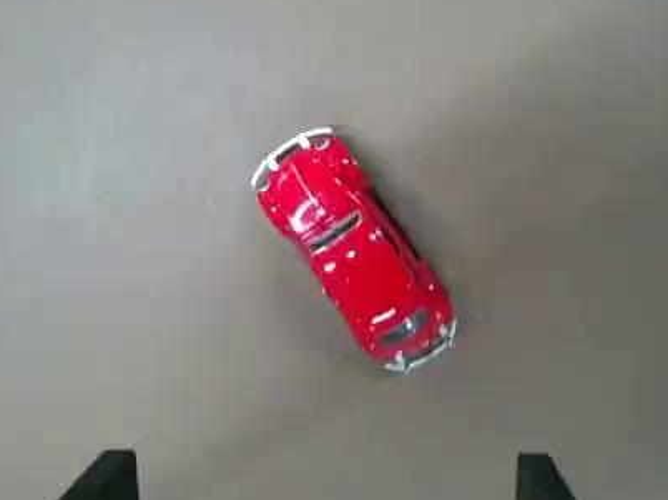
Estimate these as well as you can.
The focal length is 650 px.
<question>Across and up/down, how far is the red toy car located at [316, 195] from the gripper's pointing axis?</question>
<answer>left: 0.014 meters; up: 0.060 meters</answer>
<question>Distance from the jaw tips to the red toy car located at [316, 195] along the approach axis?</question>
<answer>about 0.122 meters</answer>
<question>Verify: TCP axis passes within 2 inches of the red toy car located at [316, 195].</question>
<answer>no</answer>
